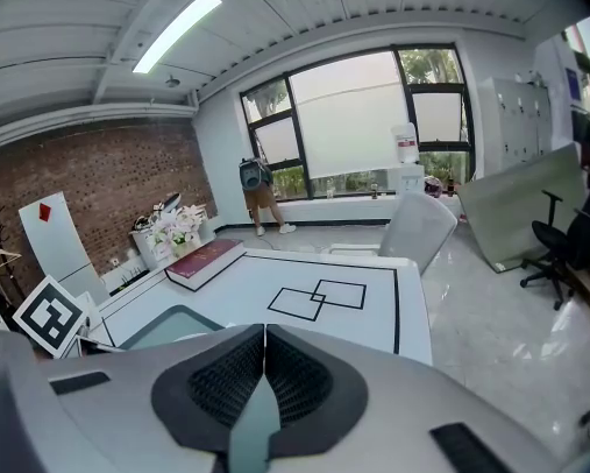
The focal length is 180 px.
### How far are the point at (288, 224) and the brick wall at (120, 175) from each other? Report lengths in m. Write "skip" for anything that's not in the picture.
around 2.85 m

### Is the point at (413, 258) nearer the camera than the point at (146, 110) is? Write 1 for yes and 0 for no.
1

